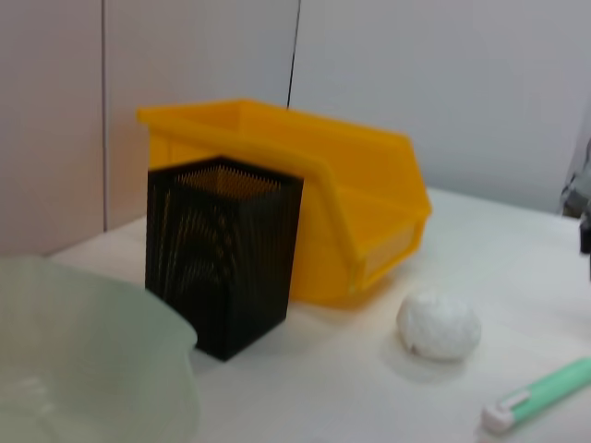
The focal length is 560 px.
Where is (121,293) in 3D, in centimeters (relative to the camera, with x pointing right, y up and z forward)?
(-9.3, -3.9, 31.2)

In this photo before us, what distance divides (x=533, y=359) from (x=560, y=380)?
38mm

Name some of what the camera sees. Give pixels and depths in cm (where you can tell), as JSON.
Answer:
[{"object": "glue", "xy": [539, 398], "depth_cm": 33.4}, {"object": "pen holder", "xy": [222, 254], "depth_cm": 32.8}, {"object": "trash can", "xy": [352, 204]}, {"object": "paper ball", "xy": [438, 325], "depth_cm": 36.2}]

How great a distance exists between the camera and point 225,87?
0.645m

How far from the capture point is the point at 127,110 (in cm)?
50.1

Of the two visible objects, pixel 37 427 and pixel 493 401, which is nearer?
pixel 37 427

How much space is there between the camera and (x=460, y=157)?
785 mm

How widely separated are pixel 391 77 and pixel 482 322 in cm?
44.1

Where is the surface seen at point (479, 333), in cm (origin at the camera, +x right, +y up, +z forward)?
(12.4, -7.2, 36.9)

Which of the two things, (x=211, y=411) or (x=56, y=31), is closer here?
(x=211, y=411)

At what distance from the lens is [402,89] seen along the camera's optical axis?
77.7cm

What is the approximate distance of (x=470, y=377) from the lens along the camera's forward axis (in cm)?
36.4

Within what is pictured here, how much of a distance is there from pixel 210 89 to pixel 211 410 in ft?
1.300

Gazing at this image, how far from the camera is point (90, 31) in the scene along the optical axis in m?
0.440

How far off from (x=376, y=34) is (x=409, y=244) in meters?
0.401

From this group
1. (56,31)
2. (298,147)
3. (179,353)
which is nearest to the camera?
(179,353)

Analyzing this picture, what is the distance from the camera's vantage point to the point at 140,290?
1.001ft

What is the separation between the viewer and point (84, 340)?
1.026 ft
